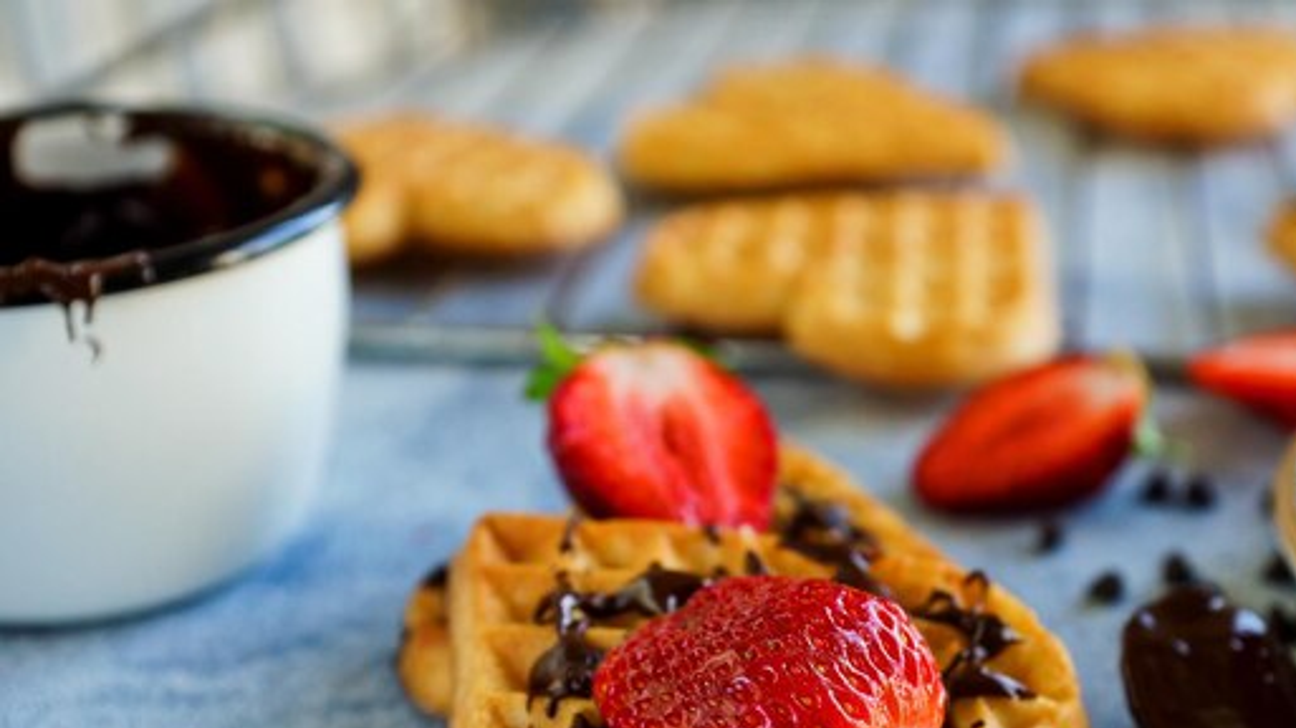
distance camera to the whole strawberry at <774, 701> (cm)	25.6
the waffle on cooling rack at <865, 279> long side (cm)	7.0
